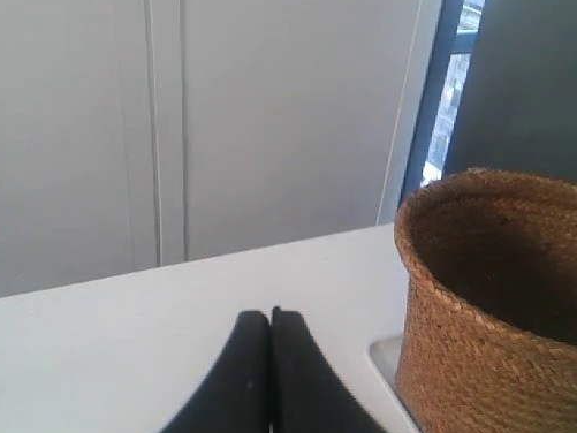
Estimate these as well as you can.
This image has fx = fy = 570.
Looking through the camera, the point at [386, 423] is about 624 mm away.
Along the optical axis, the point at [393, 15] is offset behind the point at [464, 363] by 642 mm.
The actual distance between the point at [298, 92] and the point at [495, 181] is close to 577 mm.
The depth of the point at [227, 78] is 1038 mm.
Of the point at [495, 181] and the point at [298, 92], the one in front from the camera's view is the point at [495, 181].
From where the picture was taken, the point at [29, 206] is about 994 mm away.
